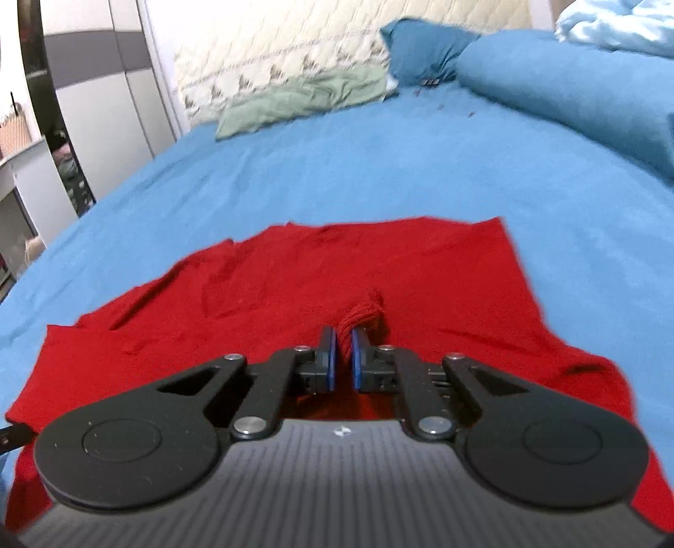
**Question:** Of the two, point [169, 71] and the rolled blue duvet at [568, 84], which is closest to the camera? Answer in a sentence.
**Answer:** Of point [169, 71] and the rolled blue duvet at [568, 84], the one in front from the camera's view is the rolled blue duvet at [568, 84].

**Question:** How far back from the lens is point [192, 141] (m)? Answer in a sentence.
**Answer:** The estimated depth of point [192, 141] from the camera is 1.030m.

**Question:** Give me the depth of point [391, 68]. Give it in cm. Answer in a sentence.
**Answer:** The depth of point [391, 68] is 110.7cm.

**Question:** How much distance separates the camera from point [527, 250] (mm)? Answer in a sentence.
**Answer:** Point [527, 250] has a depth from the camera of 206mm.

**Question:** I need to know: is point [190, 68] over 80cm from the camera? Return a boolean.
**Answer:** True

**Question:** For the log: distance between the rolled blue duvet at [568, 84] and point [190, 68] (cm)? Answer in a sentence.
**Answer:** The actual distance between the rolled blue duvet at [568, 84] and point [190, 68] is close to 161.0cm.

